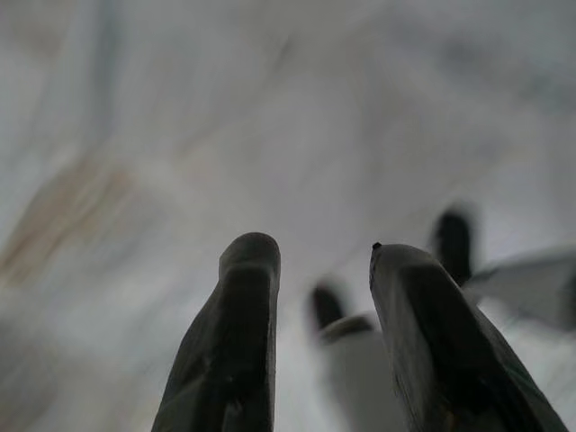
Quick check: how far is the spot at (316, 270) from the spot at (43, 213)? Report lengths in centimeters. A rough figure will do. 47 cm
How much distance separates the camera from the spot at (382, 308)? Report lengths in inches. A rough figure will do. 4 in
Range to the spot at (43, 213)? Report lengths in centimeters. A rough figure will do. 61 cm
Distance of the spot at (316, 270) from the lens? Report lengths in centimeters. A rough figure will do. 62 cm
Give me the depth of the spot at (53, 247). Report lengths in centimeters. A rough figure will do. 61 cm
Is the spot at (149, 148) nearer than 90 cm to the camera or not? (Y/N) Y
